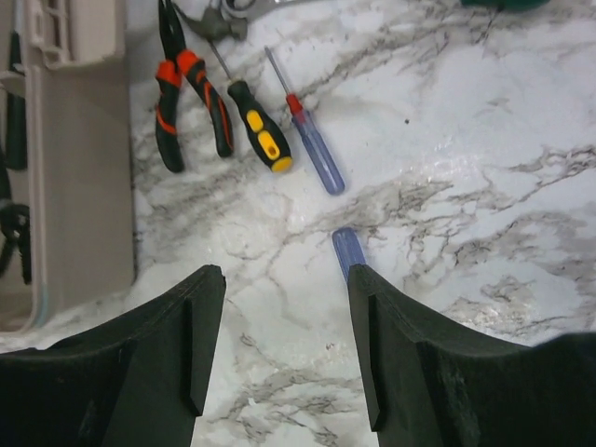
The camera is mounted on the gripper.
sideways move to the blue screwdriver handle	right: 1.6 in
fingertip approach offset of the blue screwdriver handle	3.1 in
